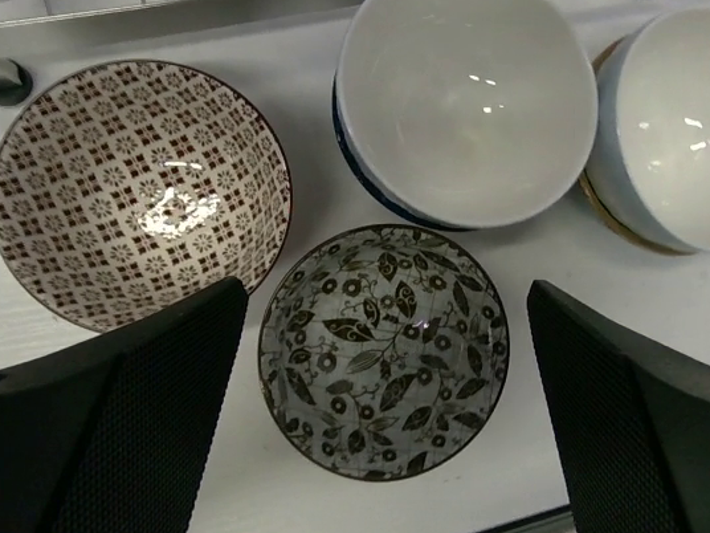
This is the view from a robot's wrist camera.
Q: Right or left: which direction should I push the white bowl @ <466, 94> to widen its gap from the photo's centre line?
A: right
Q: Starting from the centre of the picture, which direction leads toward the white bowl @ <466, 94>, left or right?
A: right
